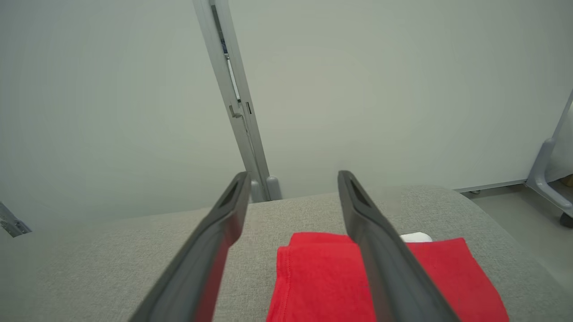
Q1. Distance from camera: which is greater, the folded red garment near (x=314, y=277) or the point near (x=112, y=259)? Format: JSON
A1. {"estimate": "point near (x=112, y=259)"}

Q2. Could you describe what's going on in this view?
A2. Two dark gripper fingers reach over a grey surface where a piece of bright red fabric is lying, with a bit of something white peeking out behind it. Pale, plain panels joined by a metal frame stand in the background.

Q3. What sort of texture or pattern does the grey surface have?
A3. A fine speckled pattern

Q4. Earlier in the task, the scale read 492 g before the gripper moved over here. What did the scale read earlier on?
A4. The scale read 492 g.

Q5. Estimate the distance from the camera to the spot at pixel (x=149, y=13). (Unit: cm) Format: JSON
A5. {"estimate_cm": 45.0}

